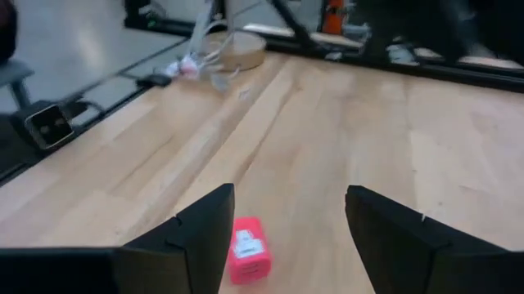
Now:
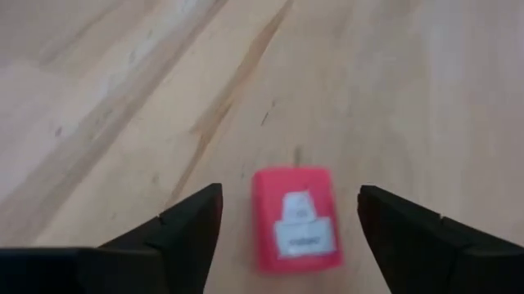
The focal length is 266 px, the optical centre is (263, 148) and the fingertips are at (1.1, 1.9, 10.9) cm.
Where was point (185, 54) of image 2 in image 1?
[194, 182]
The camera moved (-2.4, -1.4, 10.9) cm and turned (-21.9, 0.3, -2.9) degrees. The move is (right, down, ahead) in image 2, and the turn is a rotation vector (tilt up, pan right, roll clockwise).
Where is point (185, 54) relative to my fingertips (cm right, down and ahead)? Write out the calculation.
Match in image 1: (194, 182)
Lens distortion: small, but the shift is too small to rely on once the turn is undone
Depth ≈ 18.6 cm
Right of the camera = (x - centre x) · depth / focal length = (185 - 263) · 18.6 / 266 = -5.5 cm
Down from the camera = (y - centre y) · depth / focal length = (54 - 148) · 18.6 / 266 = -6.6 cm
From the fingertips = (right, down, depth) - fingertips = (-5.5, -6.6, 18.6) - (1.1, 1.9, 10.9) = (-6.6, -8.5, 7.7) cm
Between the fingers? no
